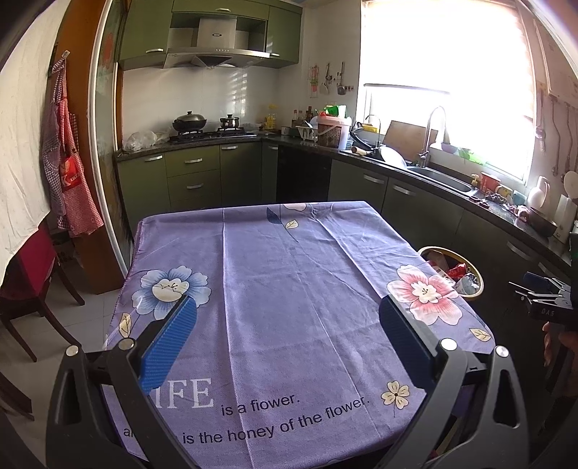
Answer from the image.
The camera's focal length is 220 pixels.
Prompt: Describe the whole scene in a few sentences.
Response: A table with a purple, flower-patterned cloth fills the middle of a kitchen, with a round basket of packets near its right edge and black gripper parts in the foreground. Behind it, dark green cabinets and a dark counter run along the back and right side, holding a stove, a sink and many kitchen items. A bright window is on the right, and a red chair and hanging cloths are on the left.

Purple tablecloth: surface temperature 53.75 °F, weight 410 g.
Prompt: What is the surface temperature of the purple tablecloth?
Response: The surface temperature of the purple tablecloth is 53.75 °F.

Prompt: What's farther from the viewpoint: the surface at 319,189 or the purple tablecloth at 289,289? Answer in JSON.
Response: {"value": "surface at 319,189"}

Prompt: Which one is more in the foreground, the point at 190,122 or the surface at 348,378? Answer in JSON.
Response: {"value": "surface at 348,378"}

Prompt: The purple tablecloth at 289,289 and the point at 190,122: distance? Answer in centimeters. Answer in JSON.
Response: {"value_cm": 183.0}

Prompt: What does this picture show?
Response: It shows a kitchen with dark green cabinets and a table covered by a purple floral cloth, seen past the black jaws of a gripper.

